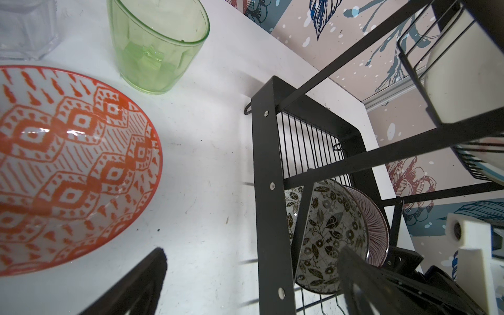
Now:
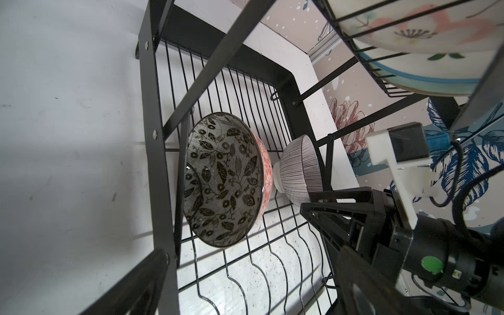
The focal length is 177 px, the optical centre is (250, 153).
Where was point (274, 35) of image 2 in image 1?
[335, 86]
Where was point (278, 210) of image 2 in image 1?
hidden
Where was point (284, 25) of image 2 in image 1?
[344, 77]
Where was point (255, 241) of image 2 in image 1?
hidden
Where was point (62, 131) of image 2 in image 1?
[202, 165]
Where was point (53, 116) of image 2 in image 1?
[199, 153]
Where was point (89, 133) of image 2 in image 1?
[216, 167]
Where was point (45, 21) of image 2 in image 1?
[199, 85]
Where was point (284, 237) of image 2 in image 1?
hidden
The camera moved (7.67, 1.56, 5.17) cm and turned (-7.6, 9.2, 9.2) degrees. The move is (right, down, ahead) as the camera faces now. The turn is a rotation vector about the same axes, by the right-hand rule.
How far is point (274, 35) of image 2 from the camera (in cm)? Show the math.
Same point in image 1: (335, 86)
Lens distortion: small, but non-square pixels can throw off triangulation
Estimated depth ≈ 57.4 cm
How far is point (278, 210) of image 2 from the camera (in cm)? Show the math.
Same point in image 1: hidden, so can't triangulate
Estimated depth ≈ 30.1 cm
